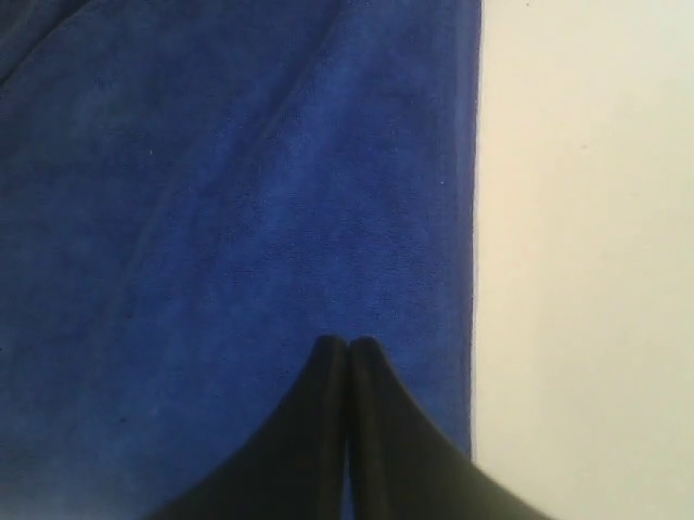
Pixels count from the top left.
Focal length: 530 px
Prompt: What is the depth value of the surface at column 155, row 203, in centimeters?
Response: 20.6 cm.

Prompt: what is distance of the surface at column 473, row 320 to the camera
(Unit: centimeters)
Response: 22.6 cm.

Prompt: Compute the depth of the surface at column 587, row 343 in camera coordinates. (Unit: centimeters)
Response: 21.8 cm.

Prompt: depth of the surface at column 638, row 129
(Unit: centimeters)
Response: 22.7 cm.

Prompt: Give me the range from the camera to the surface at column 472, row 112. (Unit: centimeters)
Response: 23.6 cm.

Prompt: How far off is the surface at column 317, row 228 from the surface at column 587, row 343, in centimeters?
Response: 11.9 cm.

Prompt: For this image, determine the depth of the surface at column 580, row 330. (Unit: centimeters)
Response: 21.9 cm.

